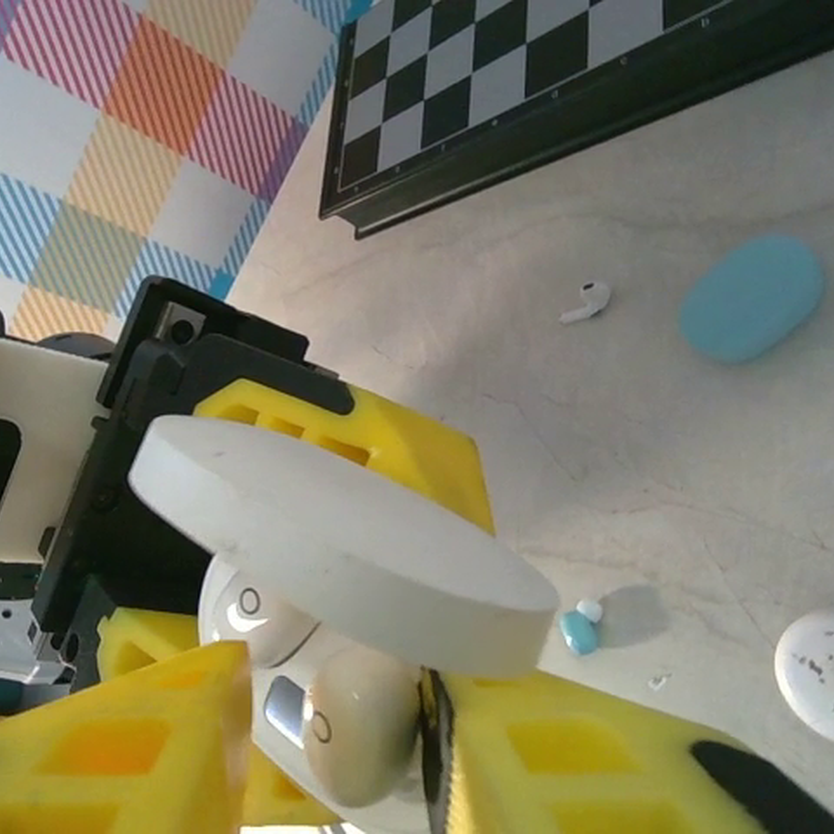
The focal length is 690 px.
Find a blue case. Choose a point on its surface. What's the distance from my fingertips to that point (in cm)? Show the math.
Where the fingertips would meet: pixel (336, 676), depth ≈ 9.3 cm
Blue case: pixel (751, 299), depth ≈ 29.8 cm
Ahead = object depth − fingertip depth = 29.8 − 9.3 = 20.5 cm
Right of the fingertips ≈ 18.6 cm
Down from the fingertips ≈ -8.8 cm
Straight-line distance = √(ahead² + right² + down²) = √(20.5² + 18.6² + (-8.8)²) = 29.0 cm
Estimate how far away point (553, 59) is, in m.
0.39
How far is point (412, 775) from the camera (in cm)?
8.8
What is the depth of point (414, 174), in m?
0.46
